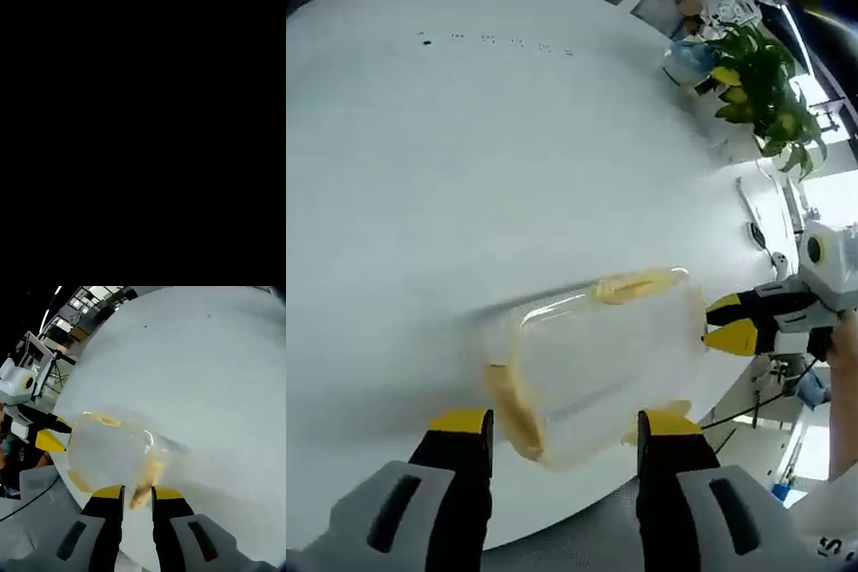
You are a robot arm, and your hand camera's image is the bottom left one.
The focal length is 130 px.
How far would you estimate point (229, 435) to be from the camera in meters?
0.143

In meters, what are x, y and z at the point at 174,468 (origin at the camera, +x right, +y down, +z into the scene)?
(0.046, 0.057, 0.174)

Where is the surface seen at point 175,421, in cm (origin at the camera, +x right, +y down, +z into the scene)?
(5.1, -1.3, 19.2)

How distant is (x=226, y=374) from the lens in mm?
160

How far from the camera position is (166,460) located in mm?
184

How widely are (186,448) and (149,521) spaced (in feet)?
0.439

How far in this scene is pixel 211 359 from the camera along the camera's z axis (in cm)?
18.0

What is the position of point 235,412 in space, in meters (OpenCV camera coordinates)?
(0.133, -0.024, 0.144)

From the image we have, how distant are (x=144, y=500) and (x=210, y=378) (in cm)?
19.9

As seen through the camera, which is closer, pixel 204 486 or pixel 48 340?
pixel 204 486

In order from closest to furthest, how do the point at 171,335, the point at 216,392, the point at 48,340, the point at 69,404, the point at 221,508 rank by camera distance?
the point at 221,508
the point at 216,392
the point at 171,335
the point at 69,404
the point at 48,340

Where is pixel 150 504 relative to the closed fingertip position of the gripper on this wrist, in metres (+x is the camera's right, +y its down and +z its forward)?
(0.009, 0.063, 0.049)

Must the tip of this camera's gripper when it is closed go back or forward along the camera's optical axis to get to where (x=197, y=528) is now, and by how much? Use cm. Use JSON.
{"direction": "back", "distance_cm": 7.6}

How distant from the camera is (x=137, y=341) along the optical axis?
310mm

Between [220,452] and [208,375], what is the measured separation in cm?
12.5

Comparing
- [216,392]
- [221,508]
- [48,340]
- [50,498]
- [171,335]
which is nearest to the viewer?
[221,508]

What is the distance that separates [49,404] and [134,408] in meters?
2.301

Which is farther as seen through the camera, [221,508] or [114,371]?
[114,371]

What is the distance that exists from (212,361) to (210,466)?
17.7 cm

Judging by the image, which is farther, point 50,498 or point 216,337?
point 50,498

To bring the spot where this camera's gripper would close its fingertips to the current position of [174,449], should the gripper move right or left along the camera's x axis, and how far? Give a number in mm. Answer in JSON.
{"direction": "right", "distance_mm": 43}

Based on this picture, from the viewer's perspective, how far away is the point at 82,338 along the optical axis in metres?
3.512

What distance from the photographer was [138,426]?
22.7 centimetres

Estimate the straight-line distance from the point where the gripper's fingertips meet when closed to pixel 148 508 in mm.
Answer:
85

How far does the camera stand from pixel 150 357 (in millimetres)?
262

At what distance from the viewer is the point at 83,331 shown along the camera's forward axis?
3311 millimetres

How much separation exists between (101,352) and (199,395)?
1.441 ft
